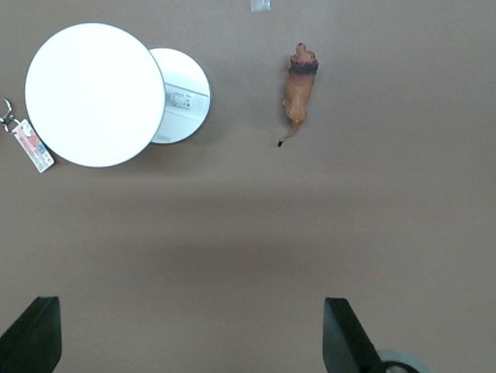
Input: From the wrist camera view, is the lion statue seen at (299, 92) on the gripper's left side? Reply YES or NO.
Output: NO
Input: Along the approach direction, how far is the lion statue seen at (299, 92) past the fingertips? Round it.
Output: 38 centimeters ahead.
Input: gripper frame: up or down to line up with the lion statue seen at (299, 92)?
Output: You'd move up.
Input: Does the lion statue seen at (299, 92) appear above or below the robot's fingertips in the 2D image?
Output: The lion statue seen at (299, 92) appears above the robot's fingertips in the 2D image.
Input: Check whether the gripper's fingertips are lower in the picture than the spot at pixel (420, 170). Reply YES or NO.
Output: YES.
